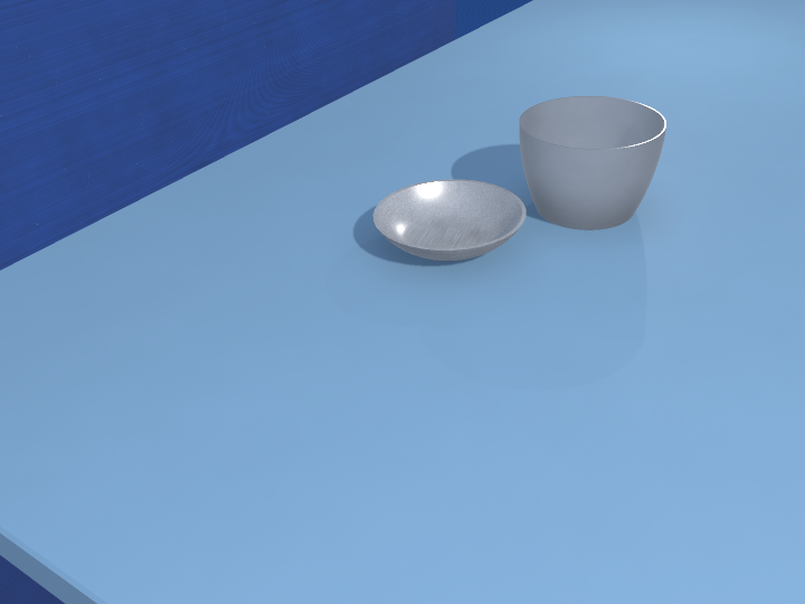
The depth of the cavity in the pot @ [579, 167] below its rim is 6.5 centimeters.
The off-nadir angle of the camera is 56 degrees.
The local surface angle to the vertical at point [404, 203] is 40 degrees.
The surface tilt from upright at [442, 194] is 40 degrees.
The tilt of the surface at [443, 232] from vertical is 90 degrees.
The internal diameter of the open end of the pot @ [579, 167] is 10.6 centimeters.
